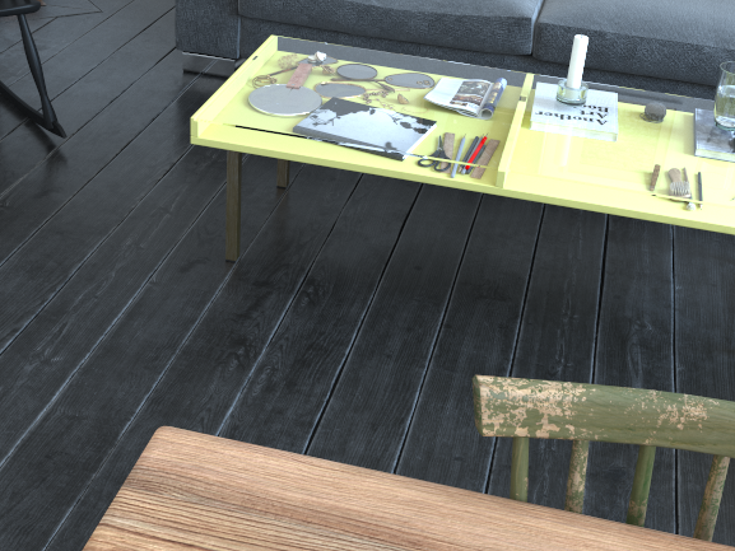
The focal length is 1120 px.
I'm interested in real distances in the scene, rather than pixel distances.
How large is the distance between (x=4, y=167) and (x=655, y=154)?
9842mm

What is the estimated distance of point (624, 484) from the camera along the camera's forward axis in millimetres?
2154

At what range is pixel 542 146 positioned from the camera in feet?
39.4

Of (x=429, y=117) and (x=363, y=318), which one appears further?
(x=429, y=117)

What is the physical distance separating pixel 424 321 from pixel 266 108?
374 inches

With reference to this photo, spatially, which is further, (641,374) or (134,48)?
(134,48)

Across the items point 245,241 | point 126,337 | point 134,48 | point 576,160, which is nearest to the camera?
point 126,337

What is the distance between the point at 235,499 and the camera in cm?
101

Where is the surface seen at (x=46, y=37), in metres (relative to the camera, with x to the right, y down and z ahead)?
(-1.15, -0.85, 3.97)

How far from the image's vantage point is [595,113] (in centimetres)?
1228

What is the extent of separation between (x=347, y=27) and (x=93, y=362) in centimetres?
160

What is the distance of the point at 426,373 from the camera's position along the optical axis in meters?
2.44

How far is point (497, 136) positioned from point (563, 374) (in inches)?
387

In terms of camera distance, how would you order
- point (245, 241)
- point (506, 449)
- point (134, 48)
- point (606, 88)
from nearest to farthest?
point (506, 449) < point (245, 241) < point (134, 48) < point (606, 88)

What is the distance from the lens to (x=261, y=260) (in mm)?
2752

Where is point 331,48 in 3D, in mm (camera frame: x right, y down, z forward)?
(-417, -2650, 12984)

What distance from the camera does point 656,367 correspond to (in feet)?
8.17

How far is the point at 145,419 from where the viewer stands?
220cm

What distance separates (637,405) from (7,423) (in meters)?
1.49

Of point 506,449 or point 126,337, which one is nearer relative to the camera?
point 506,449

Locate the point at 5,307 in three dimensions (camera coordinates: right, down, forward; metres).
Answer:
(-0.81, 0.07, 2.50)

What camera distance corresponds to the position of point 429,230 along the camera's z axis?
116 inches

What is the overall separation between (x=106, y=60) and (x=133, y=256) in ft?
4.39
